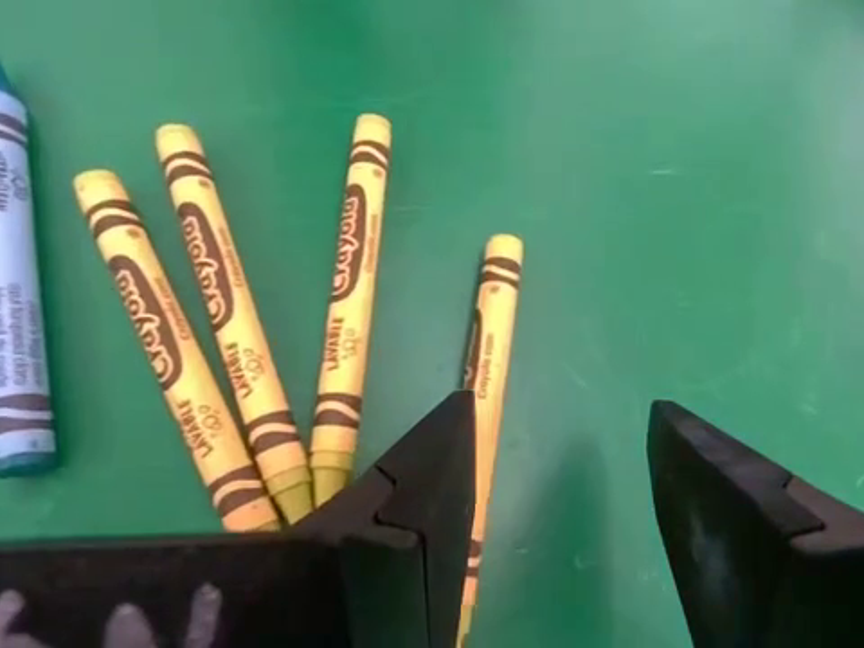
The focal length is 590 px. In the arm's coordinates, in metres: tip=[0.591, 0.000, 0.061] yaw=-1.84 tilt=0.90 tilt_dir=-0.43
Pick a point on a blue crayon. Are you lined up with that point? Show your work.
Blue crayon: at (18, 404)
Spot straight below the gripper: (535, 460)
Offset right in the picture ≈ -0.094 m
Offset up in the picture ≈ -0.001 m
Picture right, in the arm's axes = (cos(yaw), sin(yaw)) = (cos(-1.84), sin(-1.84)) = (-0.266, -0.964)
Picture up, in the arm's axes = (-sin(yaw), cos(yaw)) = (0.964, -0.266)
Move = offset right × picture right + offset up × picture up = -0.094 × (-0.266, -0.964) + (-0.001) × (0.964, -0.266) = (0.024, 0.091) m
Target = tip + move = (0.591, 0.000) + (0.024, 0.091) = (0.615, 0.091) m
Distance to move = √(0.024² + 0.091²) = 0.094 m
Lined up (within 0.02 m)? 0.094 ≥ 0.02, so no
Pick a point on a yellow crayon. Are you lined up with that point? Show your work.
Yellow crayon: at (229, 476)
Spot straight below the gripper: (535, 460)
Offset right in the picture ≈ -0.058 m
Offset up in the picture ≈ -0.011 m
Picture right, in the arm's axes = (cos(yaw), sin(yaw)) = (cos(-1.84), sin(-1.84)) = (-0.266, -0.964)
Picture up, in the arm's axes = (-sin(yaw), cos(yaw)) = (0.964, -0.266)
Move = offset right × picture right + offset up × picture up = -0.058 × (-0.266, -0.964) + (-0.011) × (0.964, -0.266) = (0.005, 0.059) m
Target = tip + move = (0.591, 0.000) + (0.005, 0.059) = (0.596, 0.059) m
Distance to move = √(0.005² + 0.059²) = 0.059 m
Lined up (within 0.02 m)? 0.059 ≥ 0.02, so no
